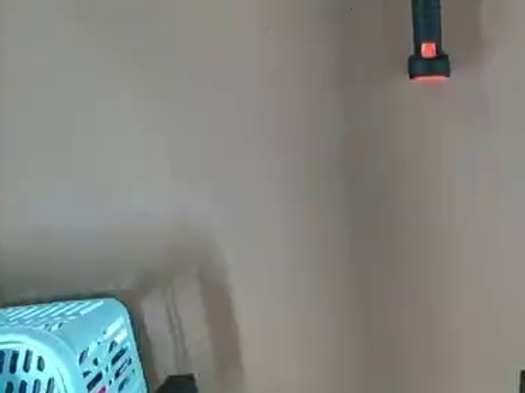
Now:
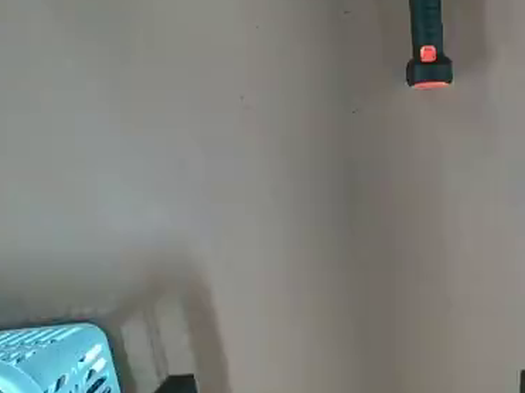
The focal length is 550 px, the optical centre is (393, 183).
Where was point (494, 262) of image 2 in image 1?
[488, 242]
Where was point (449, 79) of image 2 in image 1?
[447, 73]
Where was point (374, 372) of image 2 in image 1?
[376, 344]
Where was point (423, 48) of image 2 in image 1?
[424, 45]
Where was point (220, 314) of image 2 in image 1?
[233, 290]
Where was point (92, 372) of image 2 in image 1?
[114, 344]
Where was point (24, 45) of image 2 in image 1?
[51, 39]
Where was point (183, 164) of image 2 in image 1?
[199, 151]
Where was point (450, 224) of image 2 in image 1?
[448, 207]
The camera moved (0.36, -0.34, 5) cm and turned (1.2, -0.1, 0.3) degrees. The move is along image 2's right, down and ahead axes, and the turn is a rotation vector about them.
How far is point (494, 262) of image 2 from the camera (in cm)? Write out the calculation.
In image 1: (488, 242)
Lens distortion: small
Corrected for the turn = (488, 242) rotated by (-1.2, 0.1, -0.3) degrees = (490, 253)
Shift in y = 253 − 262 = -9 px, too small to triangulate
Depth ≈ 65.5 cm
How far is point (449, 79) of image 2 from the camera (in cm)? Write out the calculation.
In image 1: (447, 73)
Lens distortion: small
Corrected for the turn = (447, 73) rotated by (-1.2, 0.1, -0.3) degrees = (447, 85)
Shift in y = 85 − 79 = 6 px, too small to triangulate
Depth ≈ 55.6 cm
